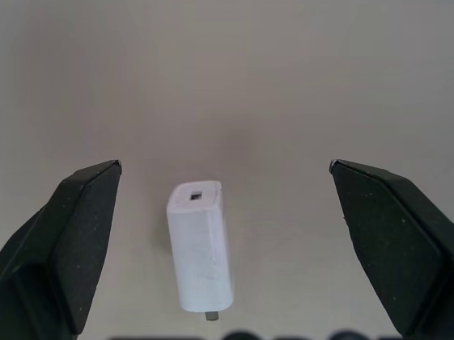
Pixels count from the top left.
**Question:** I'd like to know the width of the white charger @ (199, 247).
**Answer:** about 2.4 cm

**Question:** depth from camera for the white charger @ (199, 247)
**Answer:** about 14.3 cm

